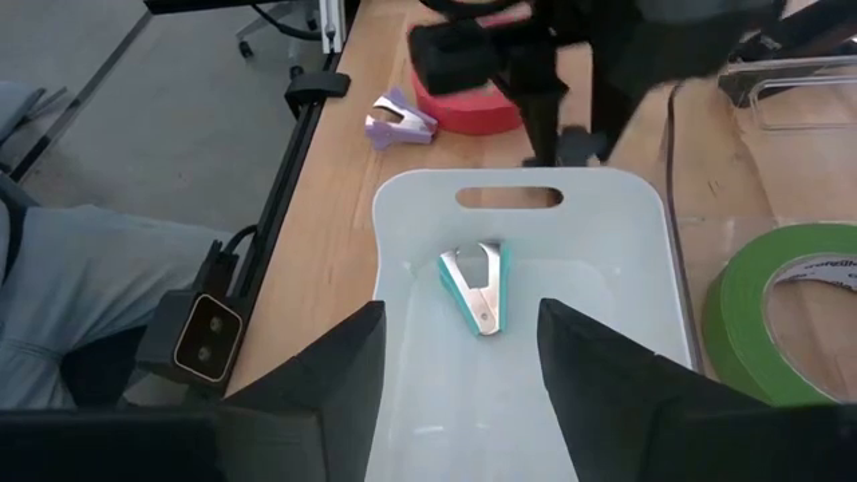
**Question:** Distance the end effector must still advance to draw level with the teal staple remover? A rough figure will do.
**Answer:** Approx. 13 centimetres.

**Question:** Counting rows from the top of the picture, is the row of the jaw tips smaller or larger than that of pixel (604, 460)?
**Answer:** Smaller.

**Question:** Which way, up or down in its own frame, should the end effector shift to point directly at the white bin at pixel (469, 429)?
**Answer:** Down.

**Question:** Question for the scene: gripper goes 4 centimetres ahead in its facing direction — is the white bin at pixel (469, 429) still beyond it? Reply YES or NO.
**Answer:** YES.

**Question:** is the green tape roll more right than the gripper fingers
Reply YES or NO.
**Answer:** YES.

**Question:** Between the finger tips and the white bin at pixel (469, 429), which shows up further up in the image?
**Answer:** The finger tips.

